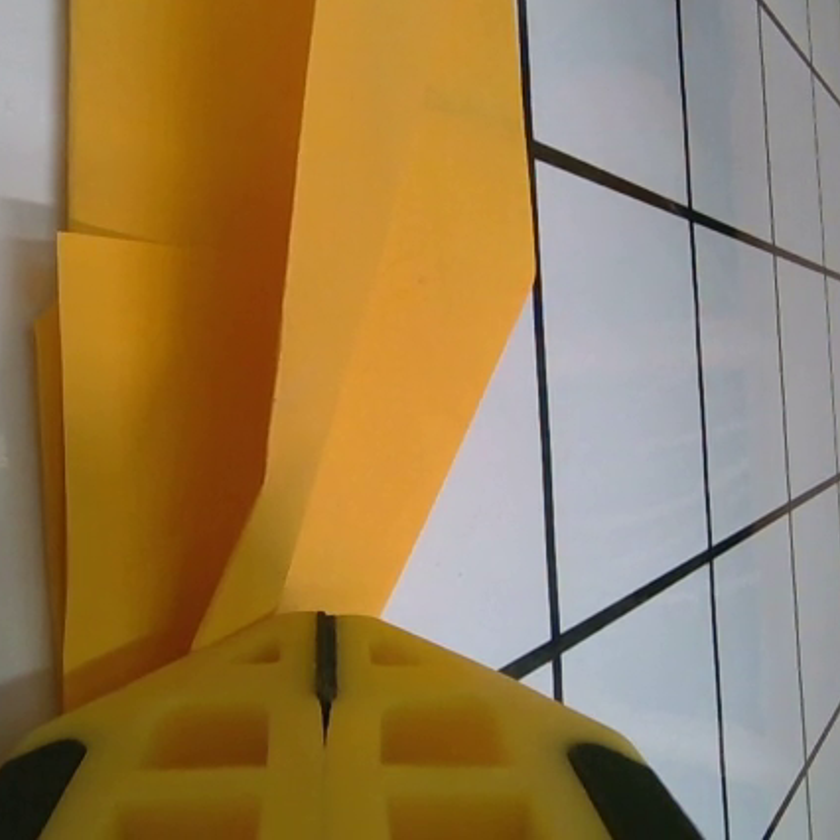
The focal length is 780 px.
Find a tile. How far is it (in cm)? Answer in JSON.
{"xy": [626, 430], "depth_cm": 18.5}
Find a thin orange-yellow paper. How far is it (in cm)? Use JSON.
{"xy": [411, 273], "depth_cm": 11.9}
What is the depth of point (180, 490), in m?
0.087
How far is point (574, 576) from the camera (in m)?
0.162
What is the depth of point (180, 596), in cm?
8.7
